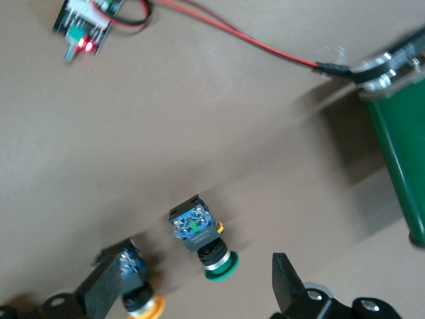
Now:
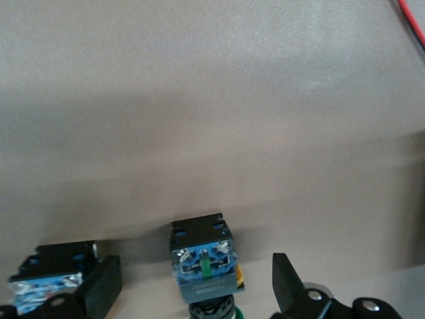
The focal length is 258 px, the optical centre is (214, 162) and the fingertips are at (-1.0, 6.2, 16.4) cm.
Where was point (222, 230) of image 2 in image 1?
[196, 201]
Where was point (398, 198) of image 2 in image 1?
[315, 142]
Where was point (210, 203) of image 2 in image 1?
[187, 190]
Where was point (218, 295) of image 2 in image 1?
[209, 241]
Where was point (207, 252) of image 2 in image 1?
[190, 217]
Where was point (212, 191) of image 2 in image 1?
[185, 182]
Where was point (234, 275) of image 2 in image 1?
[213, 225]
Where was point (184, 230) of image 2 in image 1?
[175, 210]
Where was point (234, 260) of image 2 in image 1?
[208, 216]
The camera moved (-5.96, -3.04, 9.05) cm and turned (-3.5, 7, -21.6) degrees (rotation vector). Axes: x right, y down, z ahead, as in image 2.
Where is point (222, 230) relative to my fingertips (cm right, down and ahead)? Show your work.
In image 1: (196, 201)
Lens distortion: small
Without the rotation = (196, 201) rotated by (3.5, -7, 21.6) degrees = (154, 171)
Parallax in x = 154 - 222 = -68 px
Pixels from centre = 154 - 214 = -60 px
Depth = (focal length × move right - pixels from centre × move ahead) / parallax = (258 × (-5.96) - (-60) × 9.05) / (-68) = (-1537.68 - (-543)) / (-68) = -994.68 / (-68) = 14.6 cm
Right of the camera = (x - centre x) × depth / focal length = (222 - 214) × 14.6 / 258 = 0.5 cm
Down from the camera = (y - centre y) × depth / focal length = (230 - 162) × 14.6 / 258 = 3.8 cm
Offset = (right, down, depth) - fingertips = (0.5, 3.8, 14.6) - (-1.0, 6.2, 16.4) = (1.5, -2.4, -1.8) cm
Between the fingers? no
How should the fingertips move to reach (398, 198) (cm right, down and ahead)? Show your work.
In image 1: (315, 142)
Lens distortion: small
Without the rotation = (315, 142) rotated by (3.5, -7, 21.6) degrees = (284, 159)
Parallax in x = 284 - 398 = -114 px
Pixels from centre = 284 - 214 = 70 px
Depth = (focal length × move right - pixels from centre × move ahead) / parallax = (258 × (-5.96) - 70 × 9.05) / (-114) = (-1537.68 - 633.5) / (-114) = -2171.18 / (-114) = 19.0 cm
Right of the camera ≈ 13.7 cm
Down from the camera ≈ 2.7 cm
Offset = (right, down, depth) - fingertips = (13.7, 2.7, 19.0) - (-1.0, 6.2, 16.4) = (14.7, -3.5, 2.6) cm
Between the fingers? no
